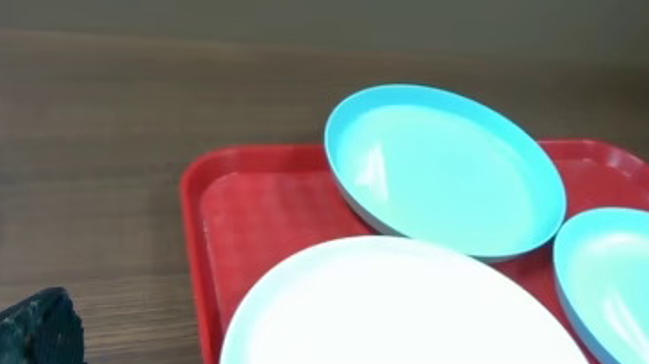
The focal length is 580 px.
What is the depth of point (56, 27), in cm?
55.4
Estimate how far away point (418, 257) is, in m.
0.345
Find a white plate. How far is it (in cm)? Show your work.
Position in the image: (391, 341)
Endpoints: (227, 334), (567, 334)
Size in the image = 567 - 227 = 340 px
True size ≈ 18.2 cm
Depth = focal length * true size / size in the image = 580 * 18.2 / 340 = 31.0 cm
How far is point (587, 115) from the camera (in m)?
0.639
